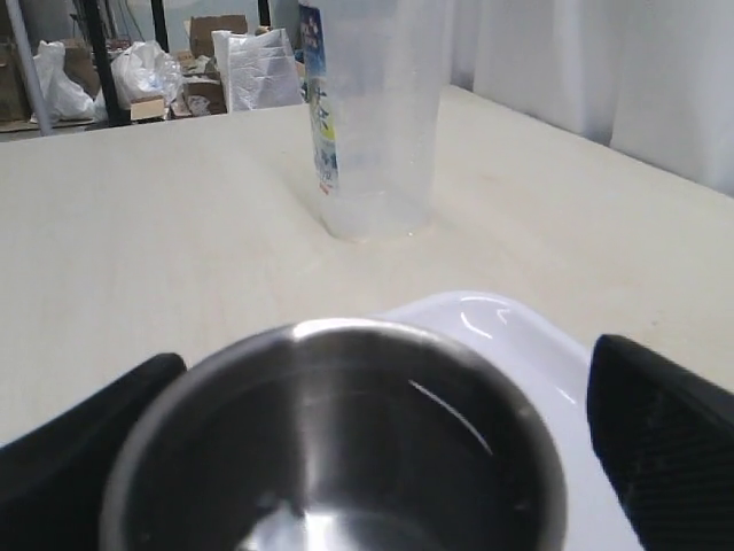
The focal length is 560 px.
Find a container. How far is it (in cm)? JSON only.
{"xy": [373, 54], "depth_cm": 27.6}
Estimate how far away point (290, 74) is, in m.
2.836
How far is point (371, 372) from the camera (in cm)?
10.7
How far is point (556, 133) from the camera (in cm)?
49.0
